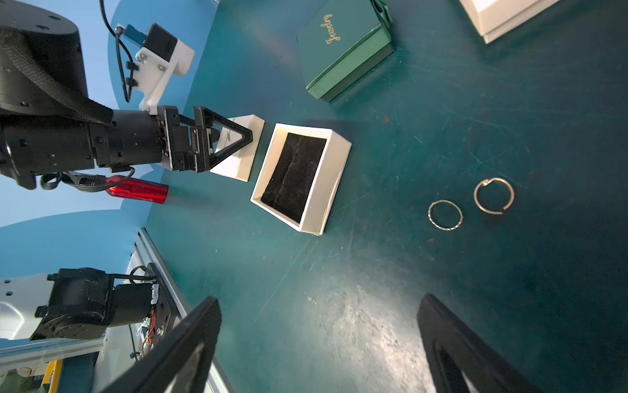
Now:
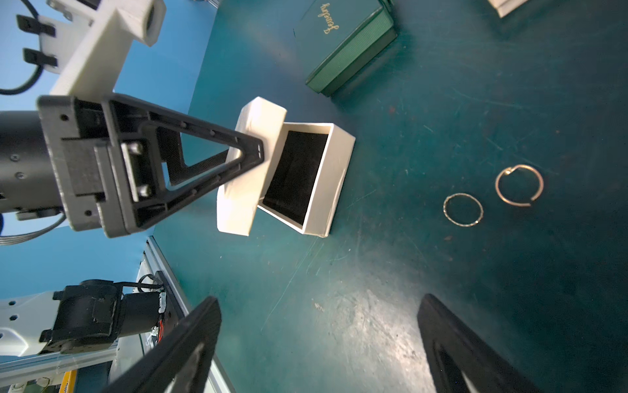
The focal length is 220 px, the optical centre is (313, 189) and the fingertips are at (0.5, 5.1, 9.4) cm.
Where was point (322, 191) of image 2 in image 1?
[318, 191]
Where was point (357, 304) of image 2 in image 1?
[347, 297]
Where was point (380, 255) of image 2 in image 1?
[370, 253]
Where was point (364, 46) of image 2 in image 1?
[363, 58]
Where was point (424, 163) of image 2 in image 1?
[413, 171]
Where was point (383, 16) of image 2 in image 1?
[382, 33]
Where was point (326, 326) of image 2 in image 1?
[317, 318]
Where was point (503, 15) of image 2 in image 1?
[488, 42]
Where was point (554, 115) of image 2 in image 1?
[526, 136]
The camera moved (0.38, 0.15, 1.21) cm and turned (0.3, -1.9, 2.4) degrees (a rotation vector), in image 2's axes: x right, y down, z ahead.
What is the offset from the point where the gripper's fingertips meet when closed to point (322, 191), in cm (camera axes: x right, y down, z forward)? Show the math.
In image 1: (318, 191)
Lens distortion: small
Corrected for the turn = (318, 191) rotated by (-0.3, 1.9, -2.4) degrees = (325, 192)
Disparity in x = 325 - 322 = 3 px, too small to triangulate
Depth by eye: about 17.9 cm
Right of the camera = (x - centre x) * depth / focal length = (322 - 313) * 17.9 / 220 = 0.7 cm
Down from the camera = (y - centre y) * depth / focal length = (191 - 189) * 17.9 / 220 = 0.2 cm
From the fingertips = (right, down, depth) - fingertips = (0.7, 0.2, 17.9) - (0.5, 5.1, 9.4) = (0.2, -4.9, 8.5) cm
Between the fingers? no
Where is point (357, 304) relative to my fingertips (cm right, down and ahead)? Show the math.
In image 1: (347, 297)
Lens distortion: small
Corrected for the turn = (347, 297) rotated by (-0.3, 1.9, -2.4) degrees = (359, 297)
Disparity in y = 297 - 304 = -7 px, too small to triangulate
Depth by eye: about 16.2 cm
Right of the camera: about 3.2 cm
Down from the camera: about 7.9 cm
From the fingertips = (right, down, depth) - fingertips = (3.2, 7.9, 16.2) - (0.5, 5.1, 9.4) = (2.7, 2.8, 6.8) cm
Between the fingers? no
